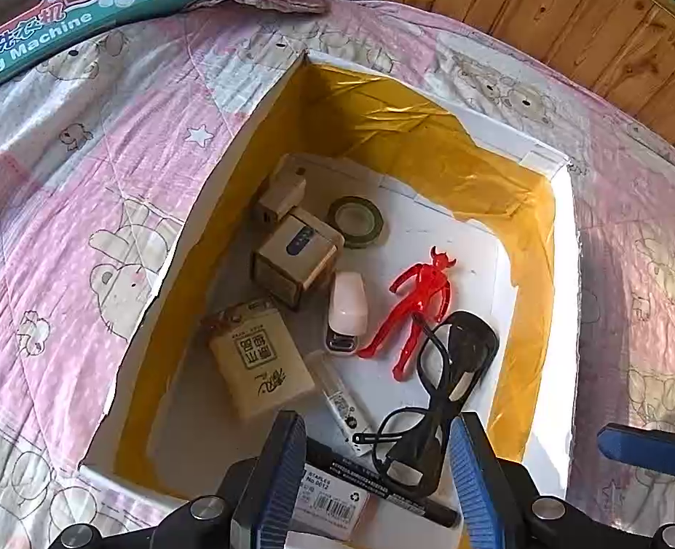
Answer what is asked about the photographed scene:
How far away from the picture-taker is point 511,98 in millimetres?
526

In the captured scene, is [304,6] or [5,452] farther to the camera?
[304,6]

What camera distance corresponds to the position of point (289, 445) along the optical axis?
99 millimetres

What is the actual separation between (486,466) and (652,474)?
376 millimetres

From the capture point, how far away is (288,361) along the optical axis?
0.943 ft

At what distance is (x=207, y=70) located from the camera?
17.38 inches

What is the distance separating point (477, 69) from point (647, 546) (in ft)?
1.978

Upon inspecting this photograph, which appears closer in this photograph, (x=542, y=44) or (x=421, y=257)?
(x=421, y=257)

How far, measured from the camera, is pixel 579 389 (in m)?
0.346

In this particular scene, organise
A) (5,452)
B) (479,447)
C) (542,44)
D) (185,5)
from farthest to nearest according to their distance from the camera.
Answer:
(542,44), (185,5), (5,452), (479,447)

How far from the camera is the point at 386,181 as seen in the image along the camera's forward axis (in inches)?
15.43

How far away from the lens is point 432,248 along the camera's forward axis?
0.374 meters

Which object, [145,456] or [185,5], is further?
[185,5]

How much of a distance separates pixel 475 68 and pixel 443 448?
19.35 inches

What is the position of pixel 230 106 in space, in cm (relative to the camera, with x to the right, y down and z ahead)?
(-11.0, -17.0, 42.1)

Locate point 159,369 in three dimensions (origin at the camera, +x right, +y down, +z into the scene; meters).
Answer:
(-0.103, 0.053, 0.240)

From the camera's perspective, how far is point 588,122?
551 mm

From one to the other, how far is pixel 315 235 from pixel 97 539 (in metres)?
0.259

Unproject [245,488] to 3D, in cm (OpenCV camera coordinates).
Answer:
(-2.0, 4.3, 8.3)

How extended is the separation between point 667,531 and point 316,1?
624mm

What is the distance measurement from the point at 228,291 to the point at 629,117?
25.50 inches

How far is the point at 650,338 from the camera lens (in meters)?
0.391

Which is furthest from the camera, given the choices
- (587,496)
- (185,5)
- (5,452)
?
(185,5)
